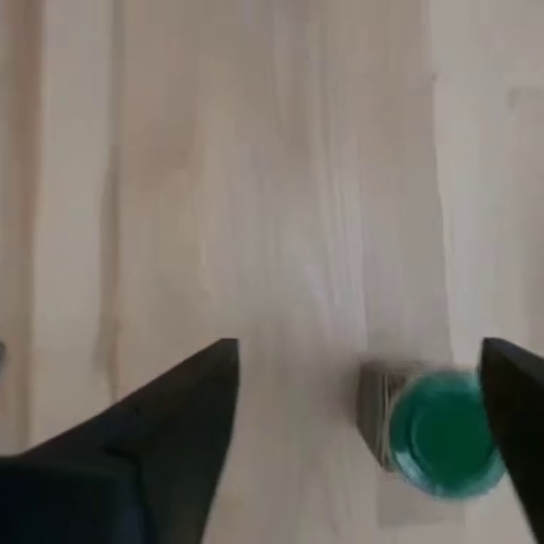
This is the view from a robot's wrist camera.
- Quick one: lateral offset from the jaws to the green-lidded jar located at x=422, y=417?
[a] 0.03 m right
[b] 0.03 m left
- a
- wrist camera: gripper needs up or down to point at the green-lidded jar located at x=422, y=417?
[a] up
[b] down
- b
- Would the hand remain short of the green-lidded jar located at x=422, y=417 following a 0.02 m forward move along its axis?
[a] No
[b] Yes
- b
